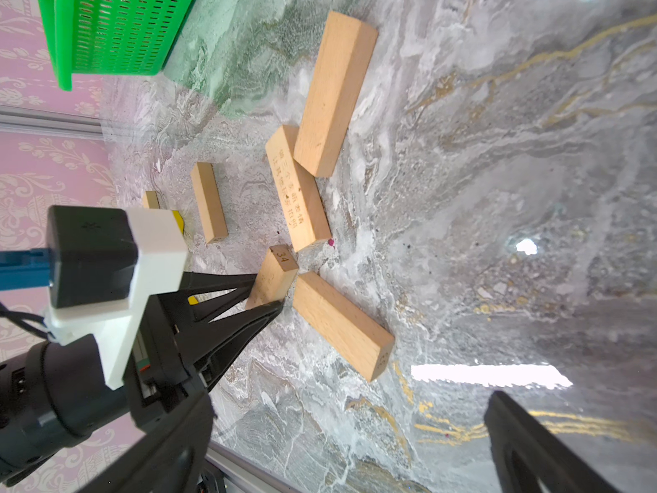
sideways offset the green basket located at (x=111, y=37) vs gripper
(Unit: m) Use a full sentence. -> Laterally, the green basket located at (x=111, y=37) lies away from the gripper tips by 0.227 meters to the left.
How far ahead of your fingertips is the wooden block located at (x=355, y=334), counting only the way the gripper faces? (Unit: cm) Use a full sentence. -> Measured along the approach axis, the fingertips are short of the wooden block located at (x=355, y=334) by 6.1 centimeters.
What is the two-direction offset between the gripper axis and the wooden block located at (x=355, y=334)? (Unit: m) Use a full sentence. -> To line the gripper up with the wooden block located at (x=355, y=334) in its own frame, it should move 0.005 meters to the right and 0.026 meters down.
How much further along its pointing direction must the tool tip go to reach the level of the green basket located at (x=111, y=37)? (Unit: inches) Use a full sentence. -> For the fingertips to be even with the green basket located at (x=111, y=37), the arm must advance 10.3 inches.
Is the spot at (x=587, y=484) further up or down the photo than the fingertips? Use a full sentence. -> In the photo, the spot at (x=587, y=484) appears further down.
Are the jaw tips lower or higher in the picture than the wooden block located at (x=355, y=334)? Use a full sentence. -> In the picture, the jaw tips appear lower than the wooden block located at (x=355, y=334).
